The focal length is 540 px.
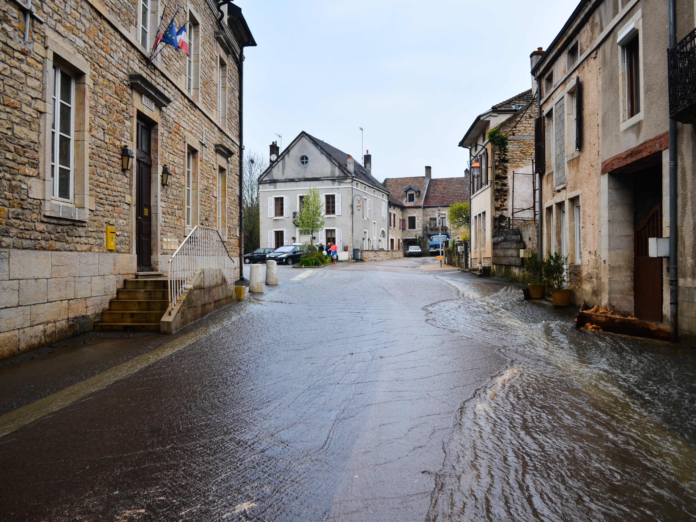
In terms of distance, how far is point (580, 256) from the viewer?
12660 mm

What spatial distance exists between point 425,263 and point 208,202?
2469cm

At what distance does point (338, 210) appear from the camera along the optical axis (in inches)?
1833

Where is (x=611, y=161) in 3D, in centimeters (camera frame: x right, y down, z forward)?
(510, -192, 1043)

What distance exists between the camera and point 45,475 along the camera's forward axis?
134 inches

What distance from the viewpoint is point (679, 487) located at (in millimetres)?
3191

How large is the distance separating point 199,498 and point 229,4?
16813mm

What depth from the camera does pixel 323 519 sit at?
9.14 feet

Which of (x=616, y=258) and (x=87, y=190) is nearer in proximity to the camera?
(x=87, y=190)

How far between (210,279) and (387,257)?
129 feet

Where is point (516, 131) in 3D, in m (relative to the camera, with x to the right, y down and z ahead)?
(7.22, -5.57, 23.22)

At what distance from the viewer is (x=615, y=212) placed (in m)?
10.6

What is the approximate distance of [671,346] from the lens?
764cm

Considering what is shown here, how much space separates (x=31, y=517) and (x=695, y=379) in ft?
19.9

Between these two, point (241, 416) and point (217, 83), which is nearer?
point (241, 416)

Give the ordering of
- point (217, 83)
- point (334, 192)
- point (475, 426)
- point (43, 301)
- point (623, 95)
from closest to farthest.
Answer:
point (475, 426) < point (43, 301) < point (623, 95) < point (217, 83) < point (334, 192)

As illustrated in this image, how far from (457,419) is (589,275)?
28.2ft

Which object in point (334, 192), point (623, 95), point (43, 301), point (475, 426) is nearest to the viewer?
point (475, 426)

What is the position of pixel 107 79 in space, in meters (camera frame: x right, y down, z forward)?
(-4.23, -3.19, 9.62)

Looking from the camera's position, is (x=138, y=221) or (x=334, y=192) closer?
(x=138, y=221)

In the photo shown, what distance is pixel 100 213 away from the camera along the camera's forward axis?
928 centimetres

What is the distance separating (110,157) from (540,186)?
1167cm

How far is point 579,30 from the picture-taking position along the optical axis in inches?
484
